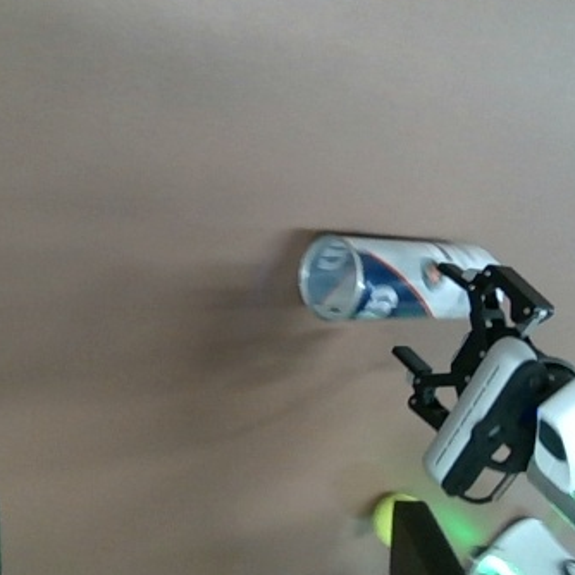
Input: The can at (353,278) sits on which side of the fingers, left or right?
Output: It's right for the can at (353,278).
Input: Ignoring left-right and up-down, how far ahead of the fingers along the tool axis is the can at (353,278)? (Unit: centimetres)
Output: Approx. 41.1 centimeters.
